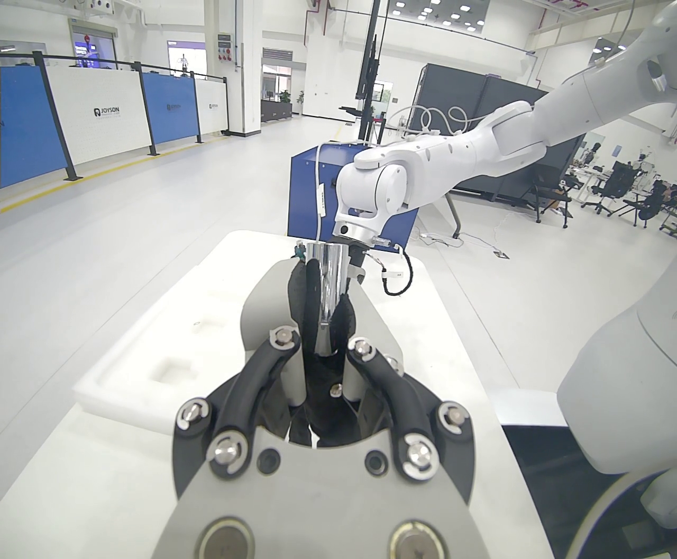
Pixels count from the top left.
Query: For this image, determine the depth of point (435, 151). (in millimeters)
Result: around 390 millimeters
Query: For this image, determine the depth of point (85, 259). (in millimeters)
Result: around 1533 millimeters
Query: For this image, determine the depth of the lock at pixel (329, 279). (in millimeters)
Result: around 111 millimeters
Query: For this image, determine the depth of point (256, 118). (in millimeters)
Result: around 5932 millimeters
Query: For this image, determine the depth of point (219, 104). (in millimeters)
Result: around 5123 millimeters
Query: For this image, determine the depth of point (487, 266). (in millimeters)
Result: around 2225 millimeters
